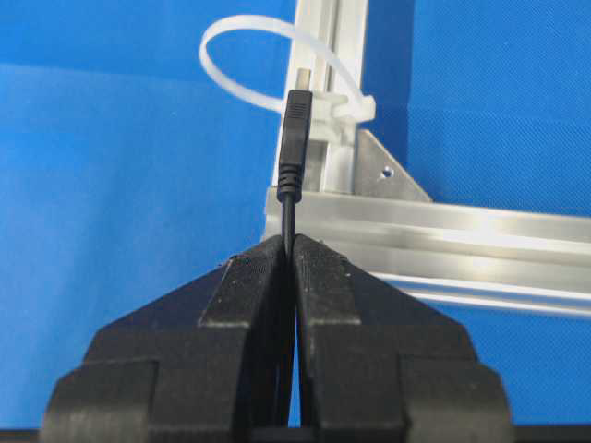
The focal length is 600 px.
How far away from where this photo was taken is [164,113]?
0.867 ft

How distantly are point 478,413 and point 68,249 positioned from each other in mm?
207

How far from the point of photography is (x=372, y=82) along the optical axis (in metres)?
0.268

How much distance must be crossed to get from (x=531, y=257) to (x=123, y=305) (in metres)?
0.152

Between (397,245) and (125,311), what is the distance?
0.106 m

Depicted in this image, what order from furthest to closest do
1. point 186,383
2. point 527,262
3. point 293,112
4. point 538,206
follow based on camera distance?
point 538,206
point 527,262
point 293,112
point 186,383

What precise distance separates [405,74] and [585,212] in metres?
0.096

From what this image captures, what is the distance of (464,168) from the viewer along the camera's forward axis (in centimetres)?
25.1

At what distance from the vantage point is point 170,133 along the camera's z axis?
0.260 meters

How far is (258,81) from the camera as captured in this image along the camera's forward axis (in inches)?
10.64

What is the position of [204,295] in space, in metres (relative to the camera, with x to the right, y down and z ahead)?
(-0.014, 0.011, 0.099)

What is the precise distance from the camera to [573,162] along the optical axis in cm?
25.0

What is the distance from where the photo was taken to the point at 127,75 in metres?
0.272

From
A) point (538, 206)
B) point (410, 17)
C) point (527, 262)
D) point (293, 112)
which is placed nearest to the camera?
point (293, 112)

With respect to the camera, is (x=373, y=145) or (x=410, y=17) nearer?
(x=373, y=145)

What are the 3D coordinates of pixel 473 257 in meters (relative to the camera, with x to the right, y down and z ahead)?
(0.063, 0.009, 0.207)

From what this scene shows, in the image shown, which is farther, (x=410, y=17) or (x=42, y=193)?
(x=410, y=17)

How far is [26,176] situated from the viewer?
253mm

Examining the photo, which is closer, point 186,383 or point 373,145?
point 186,383

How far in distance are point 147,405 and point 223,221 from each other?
0.181 meters

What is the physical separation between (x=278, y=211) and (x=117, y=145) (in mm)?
87

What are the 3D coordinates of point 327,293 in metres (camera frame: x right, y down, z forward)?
(0.006, 0.011, 0.102)

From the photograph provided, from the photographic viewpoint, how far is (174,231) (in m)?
0.243
